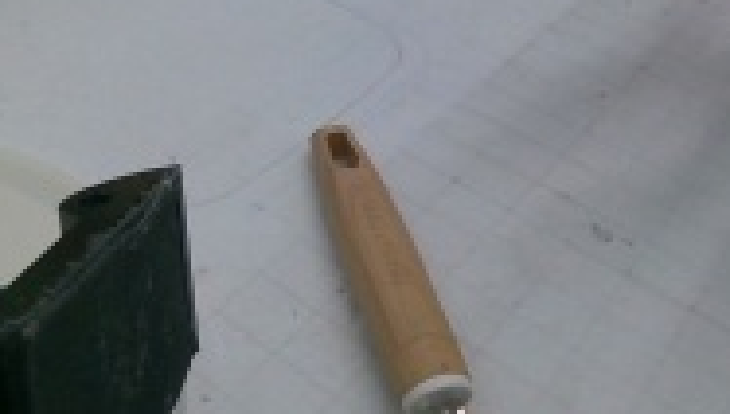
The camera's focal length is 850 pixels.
Distance, the scoop at pixel (423,353) to the spot at pixel (501,95)?
A. 15cm
B. 9cm
C. 25cm
D. 42cm
A. 15cm
Need depth of the spot at pixel (361,248) from the camera.
A. 40cm
B. 27cm
B. 27cm
I need to know which of the spot at pixel (99,115) and the scoop at pixel (423,353) is farther from the camera.
A. the scoop at pixel (423,353)
B. the spot at pixel (99,115)
B. the spot at pixel (99,115)
is the spot at pixel (501,95) further away than 77cm from cam
A. Yes
B. No
B. No
